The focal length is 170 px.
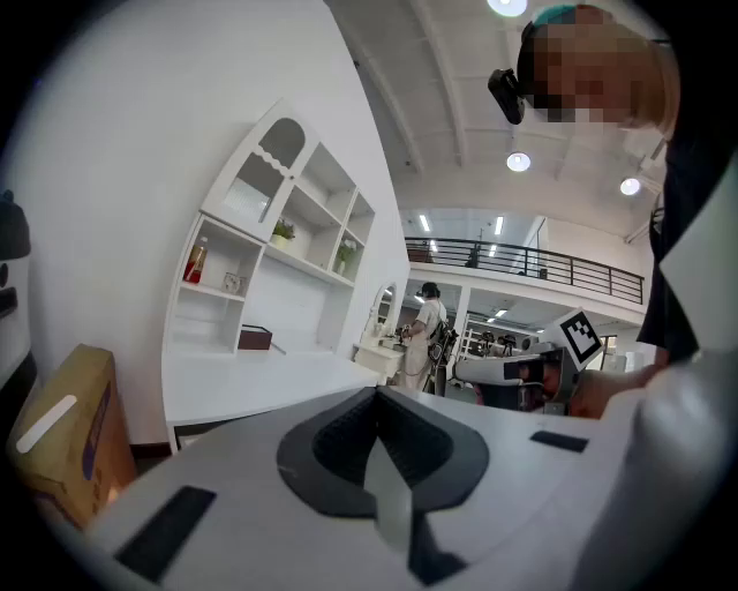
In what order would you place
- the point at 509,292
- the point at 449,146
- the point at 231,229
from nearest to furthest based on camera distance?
the point at 231,229
the point at 509,292
the point at 449,146

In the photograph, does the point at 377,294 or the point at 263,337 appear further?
the point at 377,294

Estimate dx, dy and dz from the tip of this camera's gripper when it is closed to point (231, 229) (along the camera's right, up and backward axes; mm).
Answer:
(-541, 312, -414)

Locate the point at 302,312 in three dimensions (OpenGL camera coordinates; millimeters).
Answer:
(-498, -106, -1189)

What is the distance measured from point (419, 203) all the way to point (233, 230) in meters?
5.32

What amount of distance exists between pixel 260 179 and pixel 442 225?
5.80 metres

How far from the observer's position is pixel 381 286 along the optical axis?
2117 millimetres

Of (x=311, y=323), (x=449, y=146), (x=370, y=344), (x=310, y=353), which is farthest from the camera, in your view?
(x=449, y=146)

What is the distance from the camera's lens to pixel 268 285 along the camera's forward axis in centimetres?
93.3

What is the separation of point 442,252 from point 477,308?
2077 mm

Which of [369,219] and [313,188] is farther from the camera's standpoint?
[369,219]

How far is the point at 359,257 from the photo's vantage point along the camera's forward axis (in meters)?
1.26

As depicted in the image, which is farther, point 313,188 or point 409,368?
point 409,368

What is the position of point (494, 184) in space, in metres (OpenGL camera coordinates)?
(3.580, 3.339, -3.941)

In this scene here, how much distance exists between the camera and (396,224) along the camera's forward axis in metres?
2.19

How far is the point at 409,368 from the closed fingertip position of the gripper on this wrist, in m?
2.13

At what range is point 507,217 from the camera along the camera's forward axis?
4441 mm

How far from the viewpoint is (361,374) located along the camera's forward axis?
0.93 meters

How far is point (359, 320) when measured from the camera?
1818 millimetres

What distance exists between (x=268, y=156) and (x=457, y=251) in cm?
470.4

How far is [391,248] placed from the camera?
218.9 centimetres

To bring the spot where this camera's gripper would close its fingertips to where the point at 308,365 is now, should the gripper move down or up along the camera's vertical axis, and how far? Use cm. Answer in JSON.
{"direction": "down", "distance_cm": 29.8}

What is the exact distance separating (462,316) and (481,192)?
144.91 inches

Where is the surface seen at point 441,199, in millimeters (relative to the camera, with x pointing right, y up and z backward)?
(2027, 2906, -4525)

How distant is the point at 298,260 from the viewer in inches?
32.95

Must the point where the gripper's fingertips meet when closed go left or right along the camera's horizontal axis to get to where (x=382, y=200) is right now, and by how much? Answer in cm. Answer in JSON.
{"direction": "right", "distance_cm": 10.4}

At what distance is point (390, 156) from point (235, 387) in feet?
20.54
